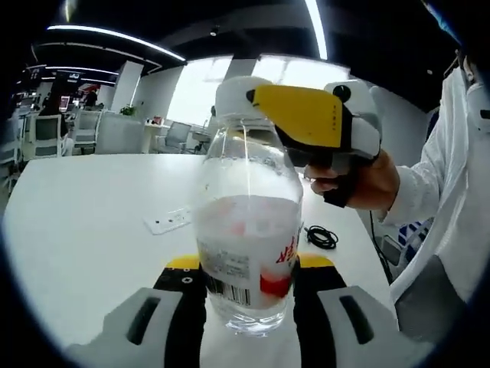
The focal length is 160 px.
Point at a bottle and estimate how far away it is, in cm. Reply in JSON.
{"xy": [247, 201], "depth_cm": 6.7}
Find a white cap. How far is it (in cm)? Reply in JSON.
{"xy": [232, 101], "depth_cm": 6.2}
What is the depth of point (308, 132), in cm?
6.6
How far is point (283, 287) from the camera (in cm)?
8.0
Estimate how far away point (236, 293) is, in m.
0.075
